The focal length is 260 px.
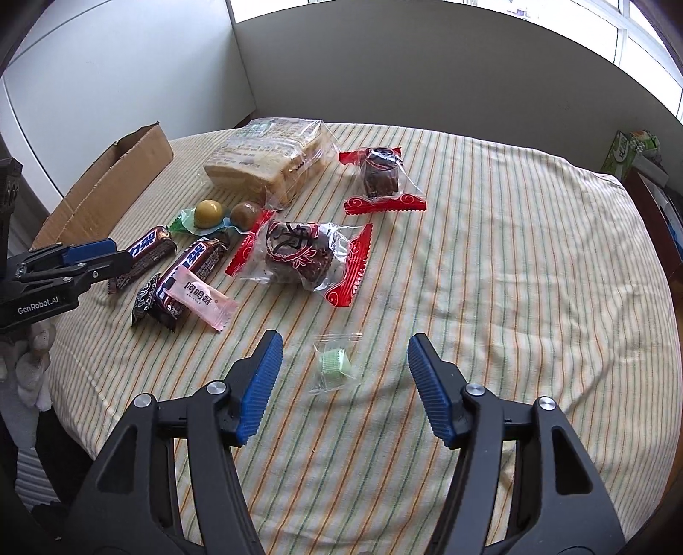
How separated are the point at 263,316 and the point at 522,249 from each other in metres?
0.180

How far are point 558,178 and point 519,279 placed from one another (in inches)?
6.27

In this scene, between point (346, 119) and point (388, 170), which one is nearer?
point (388, 170)

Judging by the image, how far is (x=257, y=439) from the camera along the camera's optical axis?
10.8 cm

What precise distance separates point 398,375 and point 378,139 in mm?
226

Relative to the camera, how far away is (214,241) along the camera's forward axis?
17.4cm

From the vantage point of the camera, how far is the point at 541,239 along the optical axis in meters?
0.157

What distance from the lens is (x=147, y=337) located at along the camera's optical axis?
146 mm

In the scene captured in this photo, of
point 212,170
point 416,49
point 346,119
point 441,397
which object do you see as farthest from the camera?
point 346,119

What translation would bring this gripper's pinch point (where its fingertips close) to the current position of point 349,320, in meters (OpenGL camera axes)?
(0.002, 0.008, -0.014)

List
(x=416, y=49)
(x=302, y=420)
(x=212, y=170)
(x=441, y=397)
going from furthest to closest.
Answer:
(x=416, y=49) > (x=212, y=170) > (x=302, y=420) > (x=441, y=397)

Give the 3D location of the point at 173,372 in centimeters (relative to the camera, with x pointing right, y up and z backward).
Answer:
(-10.7, -6.5, -13.1)

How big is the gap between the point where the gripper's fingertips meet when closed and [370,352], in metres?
0.014

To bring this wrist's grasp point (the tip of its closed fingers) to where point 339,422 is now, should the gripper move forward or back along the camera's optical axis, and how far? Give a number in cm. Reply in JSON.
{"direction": "back", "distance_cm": 1.8}

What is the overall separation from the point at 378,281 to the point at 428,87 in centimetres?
61.5

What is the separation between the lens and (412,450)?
0.323 ft

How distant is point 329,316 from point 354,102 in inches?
26.50

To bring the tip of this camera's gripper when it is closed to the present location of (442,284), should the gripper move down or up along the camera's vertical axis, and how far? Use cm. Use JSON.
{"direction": "up", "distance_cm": 2.8}

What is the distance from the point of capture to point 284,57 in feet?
1.750

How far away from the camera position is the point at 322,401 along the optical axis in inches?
4.65

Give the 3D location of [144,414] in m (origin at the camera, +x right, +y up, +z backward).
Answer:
(-0.059, -0.043, -0.052)

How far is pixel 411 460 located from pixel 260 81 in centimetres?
87.4

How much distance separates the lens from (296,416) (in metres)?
0.115

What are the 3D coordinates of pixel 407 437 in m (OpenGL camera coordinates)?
(0.030, -0.079, -0.103)

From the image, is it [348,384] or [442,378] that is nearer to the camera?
[442,378]

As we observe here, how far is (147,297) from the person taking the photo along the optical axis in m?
0.141

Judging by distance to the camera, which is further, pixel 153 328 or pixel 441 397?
pixel 153 328
